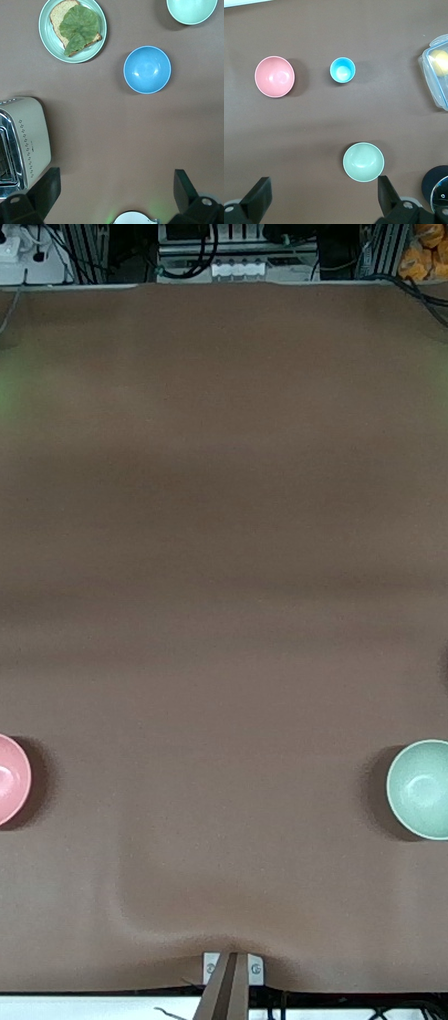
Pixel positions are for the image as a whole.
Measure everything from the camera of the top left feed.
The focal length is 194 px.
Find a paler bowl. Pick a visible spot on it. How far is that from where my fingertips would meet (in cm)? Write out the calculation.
Where the fingertips would meet: pixel (117, 179), depth ≈ 16.4 cm
Paler bowl: pixel (192, 2), depth ≈ 54.8 cm
Ahead = object depth − fingertip depth = 54.8 − 16.4 = 38.4 cm
Right of the fingertips ≈ 19.2 cm
Down from the fingertips ≈ -36.0 cm
Straight-line distance = √(ahead² + right² + down²) = √(38.4² + 19.2² + (-36.0)²) = 56.0 cm
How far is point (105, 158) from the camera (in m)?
0.671
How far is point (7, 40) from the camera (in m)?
0.591
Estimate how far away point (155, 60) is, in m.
0.570
